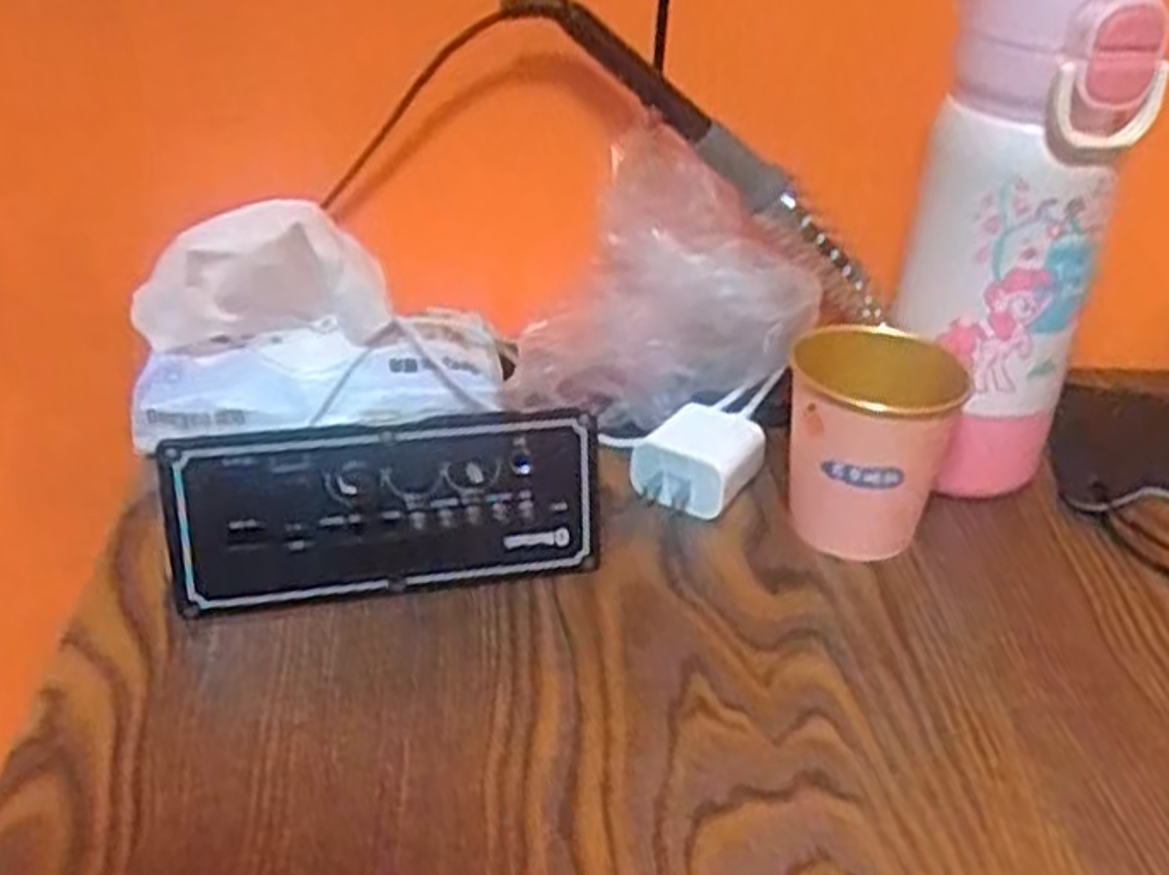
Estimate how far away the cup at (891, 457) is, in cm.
47.8
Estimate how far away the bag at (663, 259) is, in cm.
52.9
